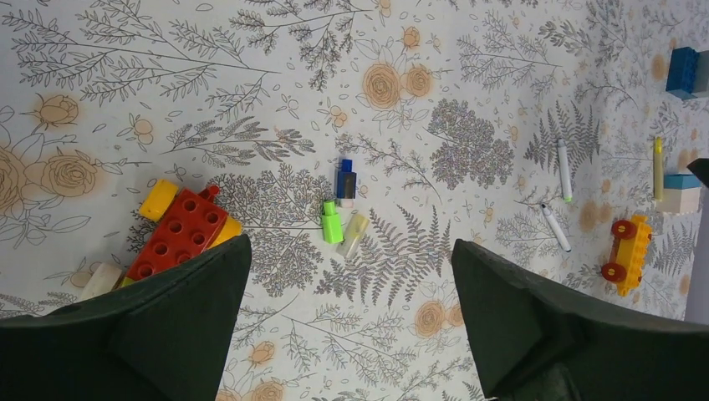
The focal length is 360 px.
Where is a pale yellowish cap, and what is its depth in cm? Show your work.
Location: (354, 234)
Edges: (343, 254), (362, 215)
Apparent size = sqrt((362 - 343)**2 + (254 - 215)**2) = 43 px
True size ~ 3.9 cm
Distance from the camera = focal length * true size / apparent size = 360 * 3.9 / 43 = 32.7 cm
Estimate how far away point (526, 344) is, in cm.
8.6
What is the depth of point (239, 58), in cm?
26.1
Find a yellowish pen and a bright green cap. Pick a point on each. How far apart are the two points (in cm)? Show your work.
Yellowish pen: pixel (658, 167), depth ~ 56.1 cm
Bright green cap: pixel (332, 222), depth ~ 29.8 cm
Difference in the image plane ~ 50.2 cm
Depth difference = 56.1 - 29.8 = 26.3 cm
Straight-line distance = sqrt(difference in the image plane**2 + depth difference**2) = sqrt(50.2**2 + 26.3**2) = 56.7 cm
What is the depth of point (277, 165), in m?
0.283
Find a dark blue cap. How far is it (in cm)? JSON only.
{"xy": [345, 180], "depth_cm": 29.9}
